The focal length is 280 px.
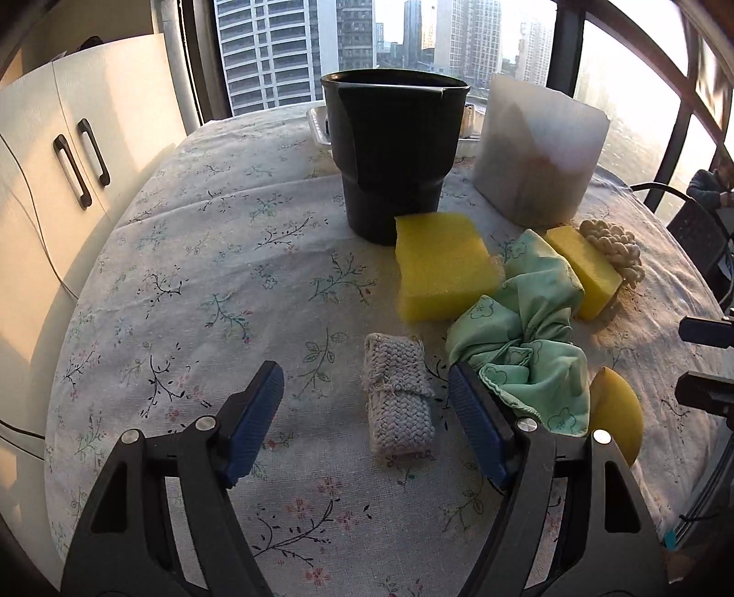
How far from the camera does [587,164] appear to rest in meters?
0.163

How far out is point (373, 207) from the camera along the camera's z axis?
175 mm

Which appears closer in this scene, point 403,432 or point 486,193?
point 403,432

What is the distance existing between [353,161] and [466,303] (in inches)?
3.83

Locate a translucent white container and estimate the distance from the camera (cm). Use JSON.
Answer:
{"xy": [542, 152], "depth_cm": 16.1}

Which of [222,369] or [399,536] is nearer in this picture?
[399,536]

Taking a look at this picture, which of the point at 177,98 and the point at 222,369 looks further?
the point at 177,98

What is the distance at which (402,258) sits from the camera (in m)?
0.156

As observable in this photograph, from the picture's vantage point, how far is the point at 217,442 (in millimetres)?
66

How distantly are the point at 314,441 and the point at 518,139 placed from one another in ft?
0.793

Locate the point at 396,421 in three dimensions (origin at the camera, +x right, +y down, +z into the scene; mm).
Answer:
(13, 52, 106)

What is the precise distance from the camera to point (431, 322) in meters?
0.157

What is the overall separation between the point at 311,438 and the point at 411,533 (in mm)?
65

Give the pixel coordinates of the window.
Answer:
(631, 96)

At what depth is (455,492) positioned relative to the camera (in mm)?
99

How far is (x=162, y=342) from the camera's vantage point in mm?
149

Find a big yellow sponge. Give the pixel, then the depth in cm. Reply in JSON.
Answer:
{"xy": [441, 271], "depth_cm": 14.7}

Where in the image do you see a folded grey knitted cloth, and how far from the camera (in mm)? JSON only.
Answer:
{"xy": [398, 400], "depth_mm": 112}

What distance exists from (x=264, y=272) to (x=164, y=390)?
0.103 metres

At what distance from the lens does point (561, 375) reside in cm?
8.8

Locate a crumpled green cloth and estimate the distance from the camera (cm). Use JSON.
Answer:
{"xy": [528, 331], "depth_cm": 11.4}

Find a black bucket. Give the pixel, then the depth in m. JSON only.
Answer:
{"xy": [395, 152], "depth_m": 0.131}

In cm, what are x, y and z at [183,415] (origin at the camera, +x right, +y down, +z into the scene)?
(-9.8, 6.6, 12.1)
